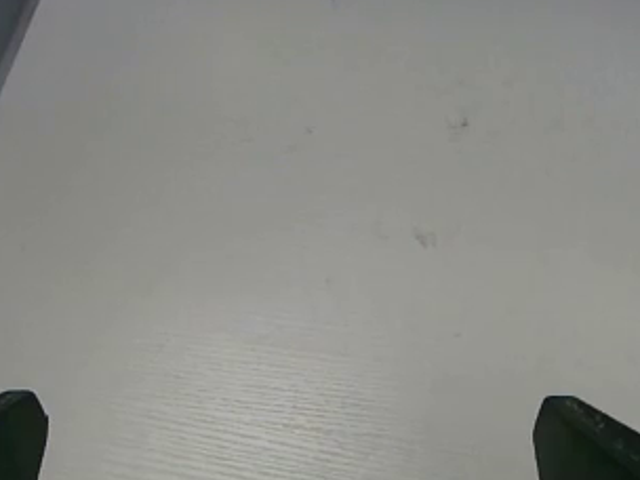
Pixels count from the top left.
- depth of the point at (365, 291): 17.8 in
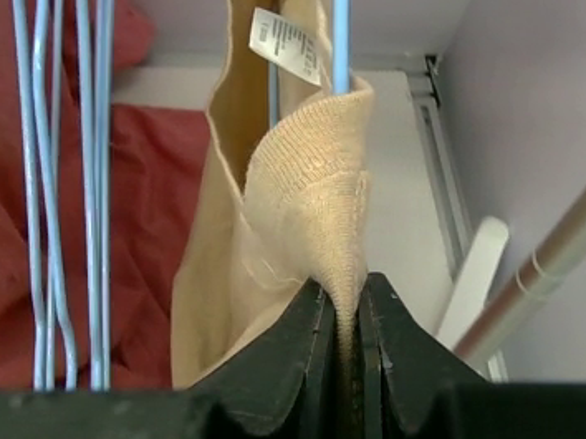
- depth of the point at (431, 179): 26.2 in
